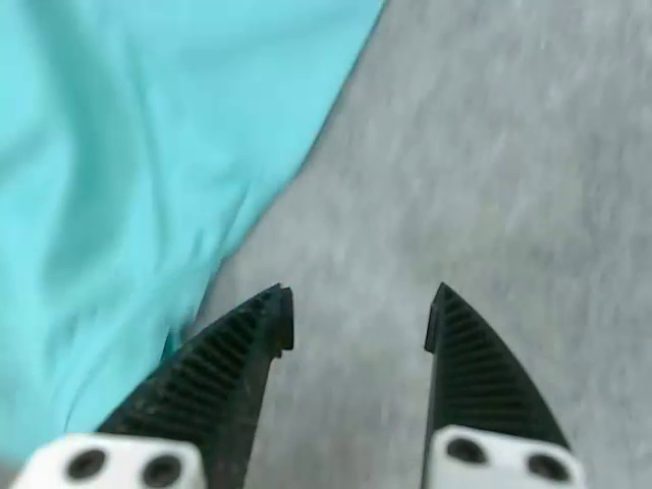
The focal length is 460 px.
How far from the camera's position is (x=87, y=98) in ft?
0.562

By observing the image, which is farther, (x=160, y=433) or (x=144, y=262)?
(x=144, y=262)

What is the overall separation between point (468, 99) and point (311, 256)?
9.1 cm

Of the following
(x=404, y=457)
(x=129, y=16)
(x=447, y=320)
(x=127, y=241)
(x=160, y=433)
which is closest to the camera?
(x=160, y=433)

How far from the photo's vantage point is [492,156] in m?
0.193

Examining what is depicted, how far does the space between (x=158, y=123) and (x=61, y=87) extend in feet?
0.116

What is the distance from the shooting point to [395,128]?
0.186m

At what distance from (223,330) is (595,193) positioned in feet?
0.580

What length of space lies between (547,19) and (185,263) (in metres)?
0.174

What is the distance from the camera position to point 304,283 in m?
0.210

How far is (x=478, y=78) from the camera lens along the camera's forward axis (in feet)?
0.593

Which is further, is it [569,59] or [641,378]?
[641,378]

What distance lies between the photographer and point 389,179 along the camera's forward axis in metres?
0.194

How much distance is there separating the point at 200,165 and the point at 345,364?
4.66 inches

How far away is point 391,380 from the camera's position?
23.5cm

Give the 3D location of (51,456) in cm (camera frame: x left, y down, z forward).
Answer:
(4.2, 3.4, 7.3)

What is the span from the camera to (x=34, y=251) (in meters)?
0.195

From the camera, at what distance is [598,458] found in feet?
0.886

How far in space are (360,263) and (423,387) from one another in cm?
8.1

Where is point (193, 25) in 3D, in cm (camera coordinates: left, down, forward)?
(4.6, -7.6, 16.6)

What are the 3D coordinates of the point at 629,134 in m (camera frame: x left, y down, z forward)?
(-0.129, -0.044, 0.195)

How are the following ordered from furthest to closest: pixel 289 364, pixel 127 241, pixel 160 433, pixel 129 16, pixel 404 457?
pixel 404 457 → pixel 289 364 → pixel 127 241 → pixel 129 16 → pixel 160 433

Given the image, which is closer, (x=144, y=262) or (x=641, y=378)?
(x=144, y=262)
